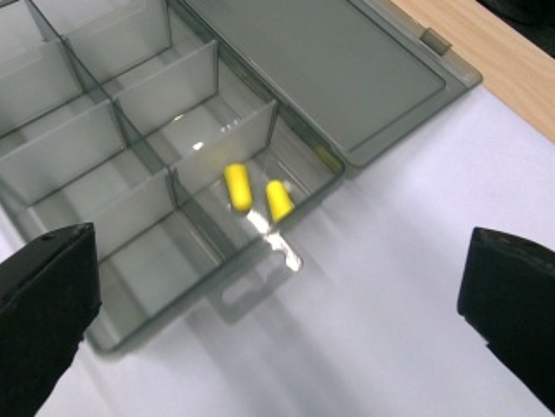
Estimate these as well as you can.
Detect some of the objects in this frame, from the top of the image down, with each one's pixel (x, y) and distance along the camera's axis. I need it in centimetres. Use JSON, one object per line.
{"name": "yellow earplug", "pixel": [236, 178], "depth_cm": 19.8}
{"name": "yellow earplug", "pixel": [280, 202], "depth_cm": 19.7}

